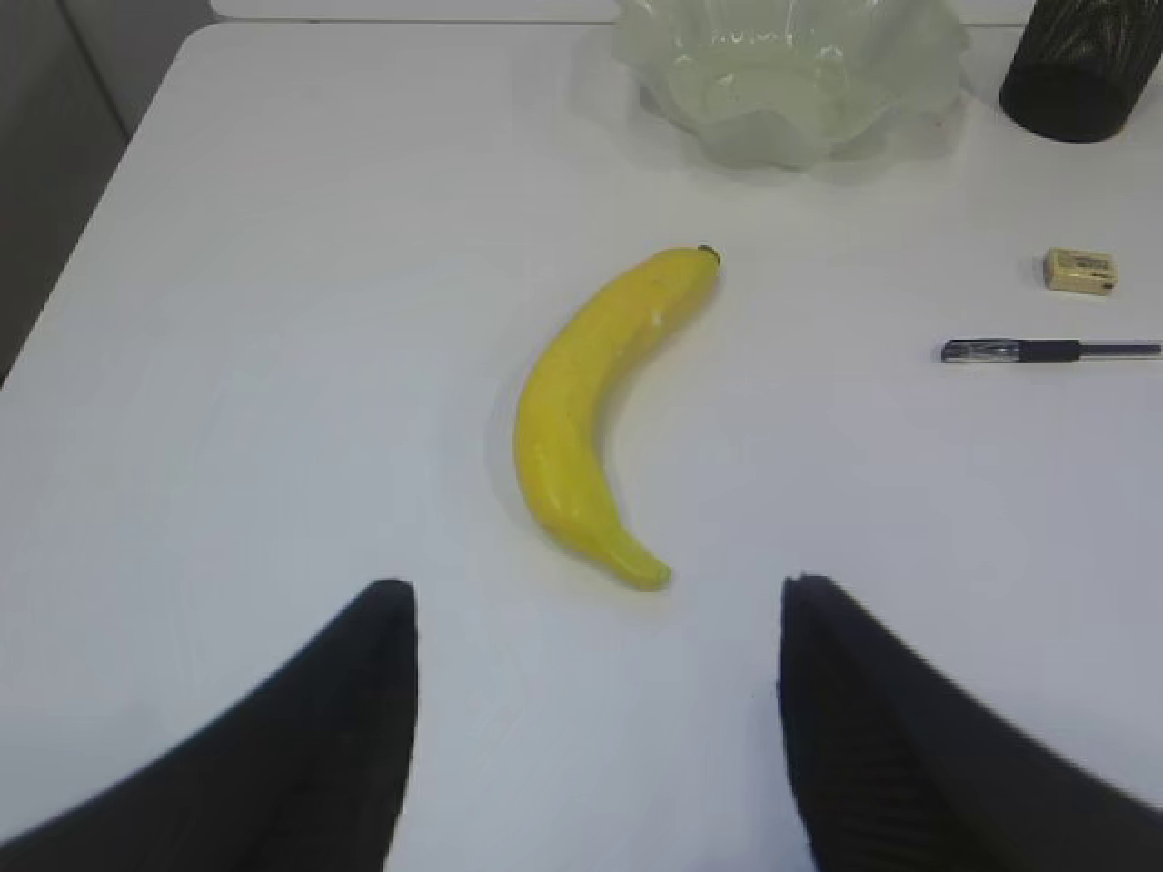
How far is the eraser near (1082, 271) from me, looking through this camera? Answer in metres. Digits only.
0.479
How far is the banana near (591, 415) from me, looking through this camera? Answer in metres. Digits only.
0.400
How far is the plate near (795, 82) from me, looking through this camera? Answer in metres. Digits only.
0.608
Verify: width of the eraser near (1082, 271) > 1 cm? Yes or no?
yes
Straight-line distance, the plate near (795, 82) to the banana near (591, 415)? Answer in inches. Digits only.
13.2
